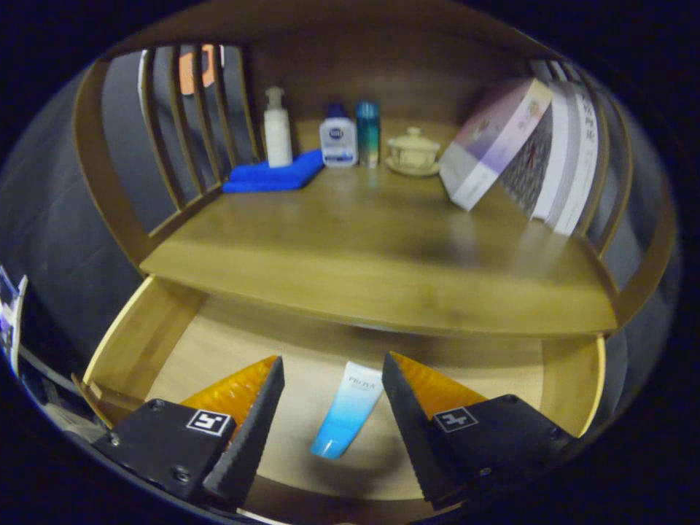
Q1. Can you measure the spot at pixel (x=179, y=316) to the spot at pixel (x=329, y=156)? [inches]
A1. ~13.5 inches.

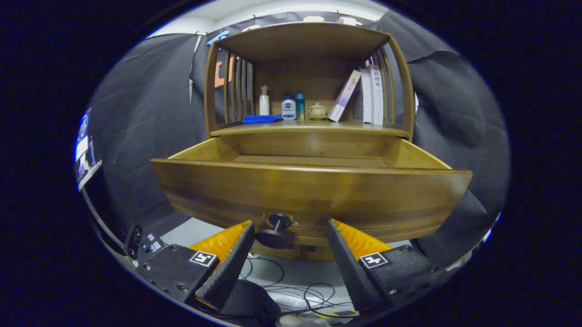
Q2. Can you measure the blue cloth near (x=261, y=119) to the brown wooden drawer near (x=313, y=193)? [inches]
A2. ~18.0 inches.

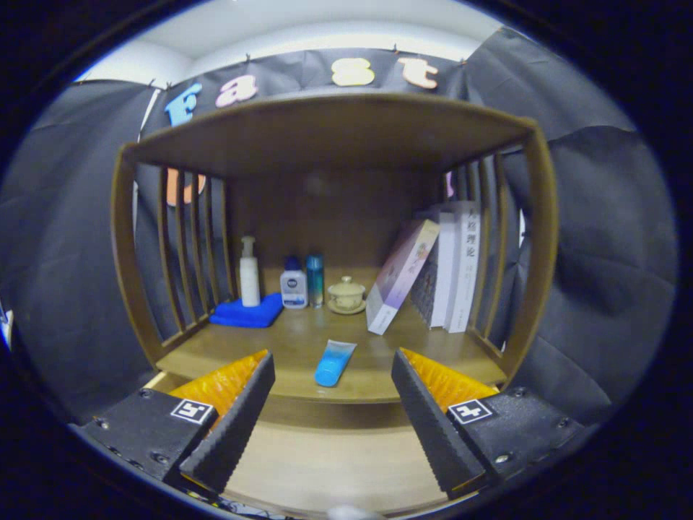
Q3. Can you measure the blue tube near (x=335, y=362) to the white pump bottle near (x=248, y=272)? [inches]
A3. ~10.9 inches.

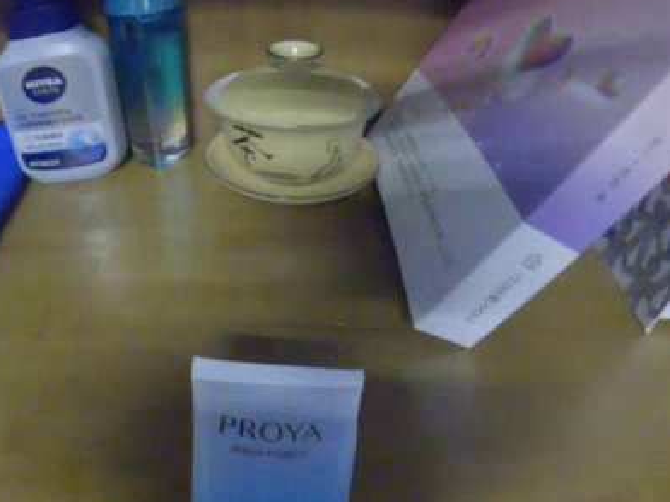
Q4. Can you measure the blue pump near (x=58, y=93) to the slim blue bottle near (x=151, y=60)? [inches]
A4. ~1.9 inches.

